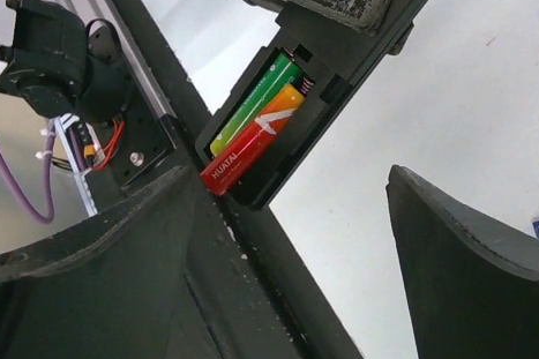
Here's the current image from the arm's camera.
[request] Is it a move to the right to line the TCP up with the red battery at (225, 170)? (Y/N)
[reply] N.
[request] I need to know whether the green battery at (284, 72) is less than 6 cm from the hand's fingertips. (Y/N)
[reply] Y.
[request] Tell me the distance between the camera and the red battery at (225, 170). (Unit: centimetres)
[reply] 14.9 cm.
